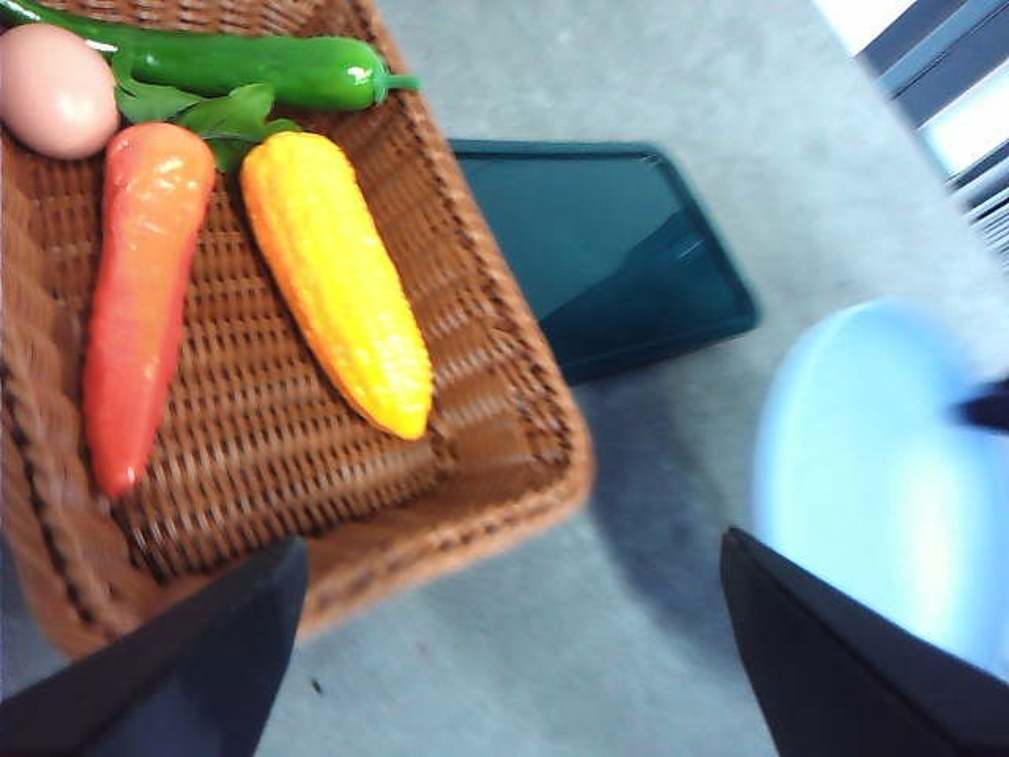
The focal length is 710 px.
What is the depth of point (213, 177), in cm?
28.5
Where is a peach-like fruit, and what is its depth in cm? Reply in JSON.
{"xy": [55, 89], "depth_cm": 26.3}
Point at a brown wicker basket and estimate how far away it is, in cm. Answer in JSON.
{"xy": [506, 409], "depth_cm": 31.0}
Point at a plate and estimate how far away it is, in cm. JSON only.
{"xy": [867, 473], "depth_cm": 34.0}
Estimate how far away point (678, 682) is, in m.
0.35
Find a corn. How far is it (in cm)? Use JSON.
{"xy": [341, 283], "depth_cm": 28.3}
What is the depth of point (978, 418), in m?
0.36
